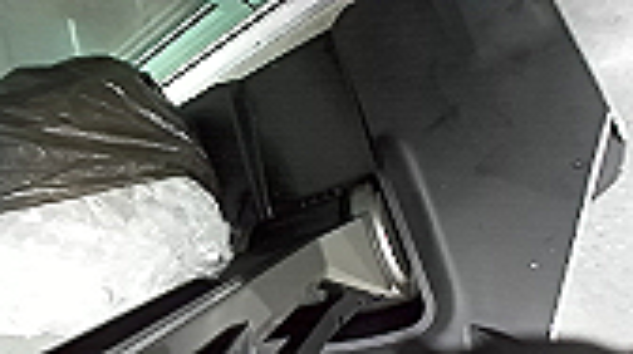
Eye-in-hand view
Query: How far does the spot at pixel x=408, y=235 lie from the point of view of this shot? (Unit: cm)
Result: That's 40.5cm.
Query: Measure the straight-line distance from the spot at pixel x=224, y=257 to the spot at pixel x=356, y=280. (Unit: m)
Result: Roughly 0.137m.
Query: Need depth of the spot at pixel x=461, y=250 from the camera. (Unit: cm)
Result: It's about 41.6cm away.
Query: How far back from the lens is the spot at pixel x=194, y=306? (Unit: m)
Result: It's about 0.170m away.
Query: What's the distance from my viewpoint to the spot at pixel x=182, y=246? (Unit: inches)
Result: That's 12.0in.
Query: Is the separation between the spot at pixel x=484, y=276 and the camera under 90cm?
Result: Yes
